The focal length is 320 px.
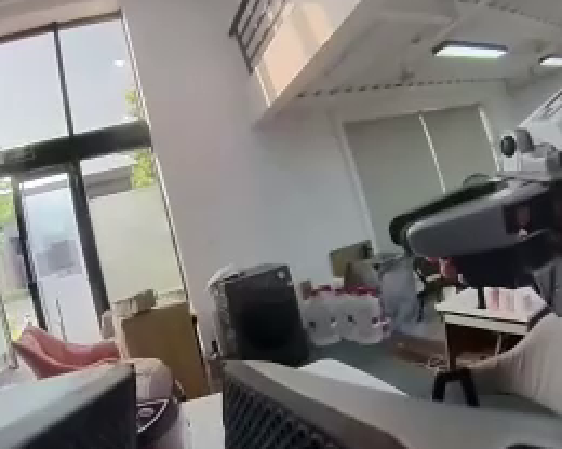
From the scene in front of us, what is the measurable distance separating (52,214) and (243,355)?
8.334 ft

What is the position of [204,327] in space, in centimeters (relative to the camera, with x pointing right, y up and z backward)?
(-78.3, -111.7, -337.8)

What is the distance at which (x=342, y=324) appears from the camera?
10.349 ft

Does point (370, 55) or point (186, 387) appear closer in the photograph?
point (186, 387)

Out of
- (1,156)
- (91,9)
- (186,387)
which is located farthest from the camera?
(91,9)

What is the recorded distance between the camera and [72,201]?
3.105m

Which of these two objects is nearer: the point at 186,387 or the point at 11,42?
the point at 186,387

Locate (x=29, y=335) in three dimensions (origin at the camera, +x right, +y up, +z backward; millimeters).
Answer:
(-1719, -842, -1796)

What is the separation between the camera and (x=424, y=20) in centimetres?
237.0

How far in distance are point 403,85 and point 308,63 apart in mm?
2928

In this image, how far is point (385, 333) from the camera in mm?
3166

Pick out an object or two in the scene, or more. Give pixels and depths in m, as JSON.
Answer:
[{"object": "cooker", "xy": [154, 445], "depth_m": 0.460}]

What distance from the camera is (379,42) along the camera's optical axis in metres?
3.025

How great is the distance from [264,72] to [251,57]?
2.416 ft

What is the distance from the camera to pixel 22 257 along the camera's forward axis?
2894 mm

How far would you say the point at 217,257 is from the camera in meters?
3.493

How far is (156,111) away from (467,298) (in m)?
3.341

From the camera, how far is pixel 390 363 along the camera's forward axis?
8.585ft
